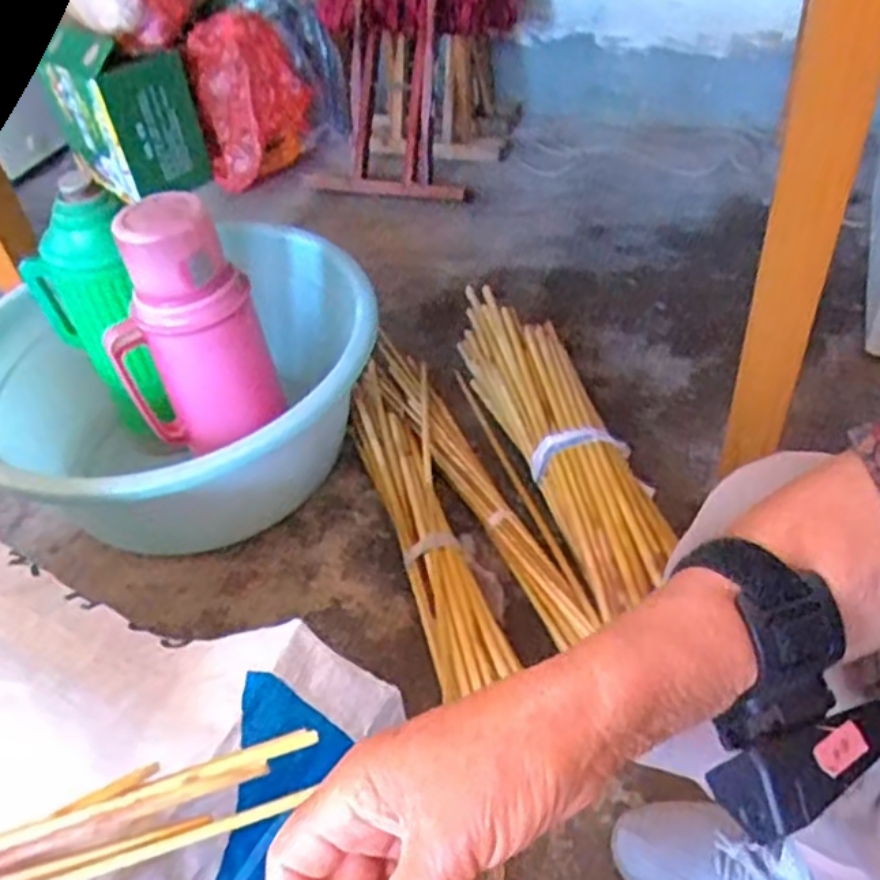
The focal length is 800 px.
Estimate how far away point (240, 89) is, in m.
1.407
